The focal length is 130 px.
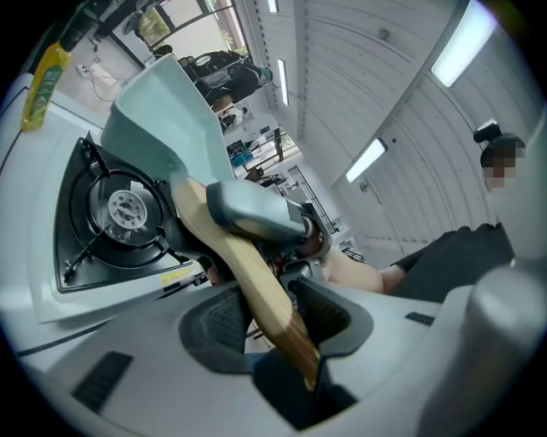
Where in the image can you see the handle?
[249, 274]

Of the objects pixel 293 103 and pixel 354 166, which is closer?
pixel 354 166

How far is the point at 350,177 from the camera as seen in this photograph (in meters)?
2.131

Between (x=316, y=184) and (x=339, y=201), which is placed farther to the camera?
(x=316, y=184)

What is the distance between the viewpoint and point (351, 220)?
11.119ft

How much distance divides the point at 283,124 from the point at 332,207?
10.616ft

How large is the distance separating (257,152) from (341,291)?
4.490 meters

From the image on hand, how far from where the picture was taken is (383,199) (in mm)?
2018

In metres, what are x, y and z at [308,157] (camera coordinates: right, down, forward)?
(1.044, -1.861, 3.673)

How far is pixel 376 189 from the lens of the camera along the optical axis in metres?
2.091

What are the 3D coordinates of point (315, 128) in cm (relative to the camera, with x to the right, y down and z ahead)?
(104.3, -224.5, 276.0)

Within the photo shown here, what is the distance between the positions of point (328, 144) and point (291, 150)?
1.478 meters

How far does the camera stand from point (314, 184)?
4.153 metres

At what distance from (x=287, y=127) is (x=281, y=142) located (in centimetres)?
52.2

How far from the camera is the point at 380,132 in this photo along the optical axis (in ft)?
4.210

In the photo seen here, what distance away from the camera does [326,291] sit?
7.3 cm

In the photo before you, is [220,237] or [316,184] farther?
[316,184]

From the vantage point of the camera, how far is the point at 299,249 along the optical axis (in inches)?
5.81
